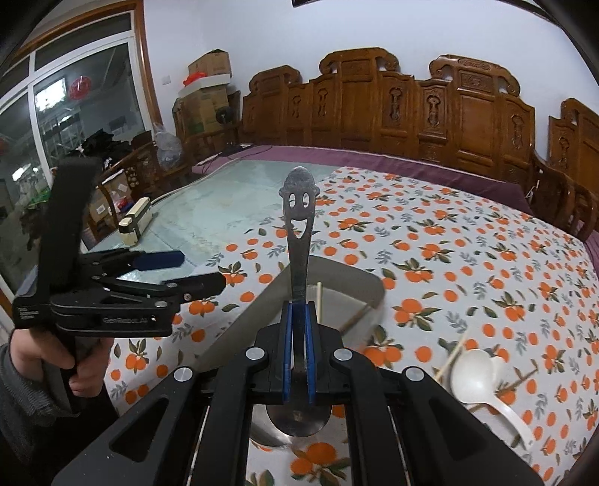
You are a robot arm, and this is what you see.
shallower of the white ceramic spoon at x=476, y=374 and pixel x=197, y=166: the white ceramic spoon at x=476, y=374
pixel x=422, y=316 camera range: 25.4 centimetres
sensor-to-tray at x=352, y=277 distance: 27.4 centimetres
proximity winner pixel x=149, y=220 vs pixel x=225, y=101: pixel x=149, y=220
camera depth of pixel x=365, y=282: 26.3 centimetres
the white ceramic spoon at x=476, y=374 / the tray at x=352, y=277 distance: 19.9 centimetres
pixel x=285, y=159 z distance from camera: 125.1 centimetres
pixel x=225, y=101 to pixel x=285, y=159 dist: 105.4 centimetres
